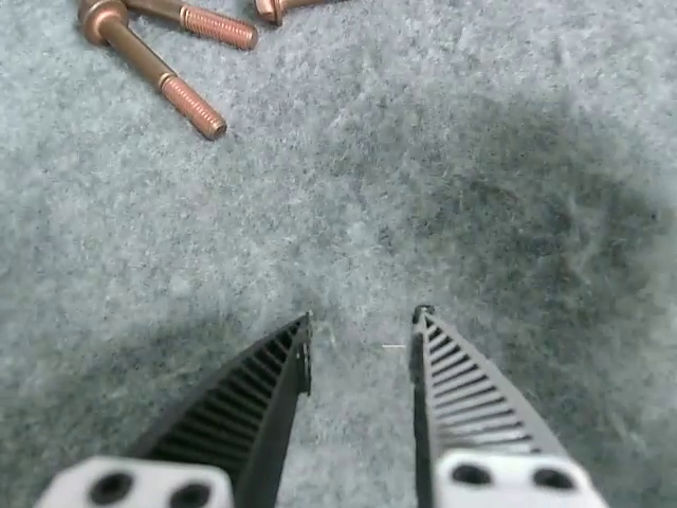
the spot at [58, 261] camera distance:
7.0 in
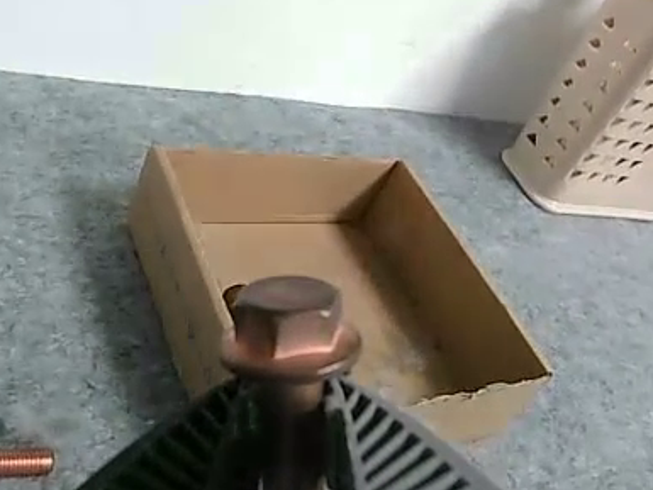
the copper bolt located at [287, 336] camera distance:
4.3 in
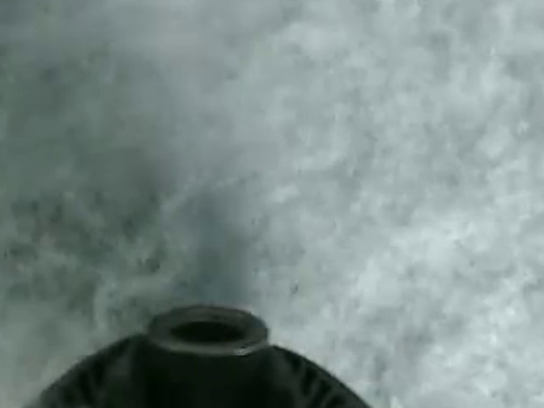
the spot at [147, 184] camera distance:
5.7 in
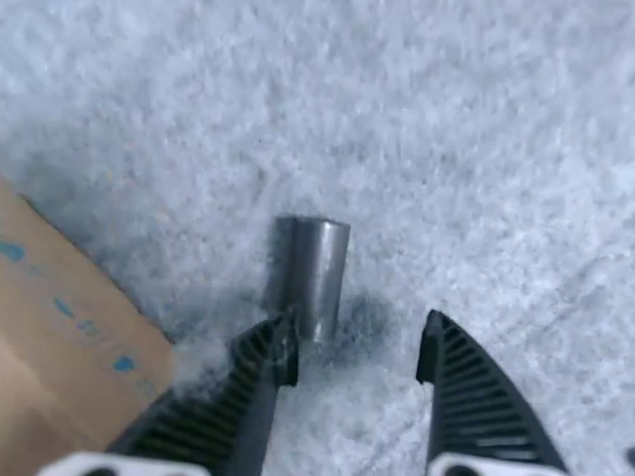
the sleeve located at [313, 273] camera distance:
5.5 in
